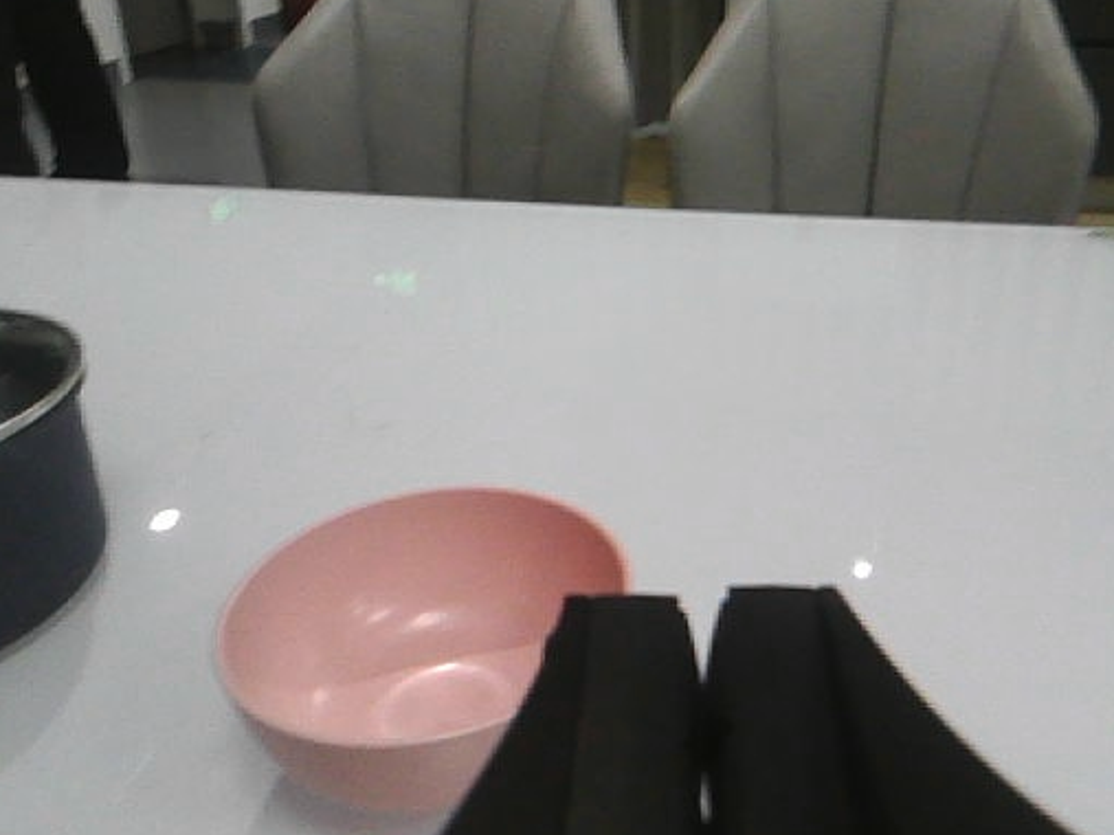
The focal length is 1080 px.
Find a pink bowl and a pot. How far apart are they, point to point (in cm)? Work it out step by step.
Pink bowl: at (383, 642), depth ≈ 39.7 cm
Pot: at (40, 502), depth ≈ 41.9 cm
Offset across the image ≈ 14.5 cm
Depth offset = 41.9 - 39.7 = 2.2 cm
Straight-line distance = sqrt(offset across the image^2 + depth offset^2) = sqrt(14.5^2 + 2.2^2) = 14.7 cm
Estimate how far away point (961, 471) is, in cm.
54.4
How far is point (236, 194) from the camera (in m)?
0.960
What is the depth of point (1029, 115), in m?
1.167
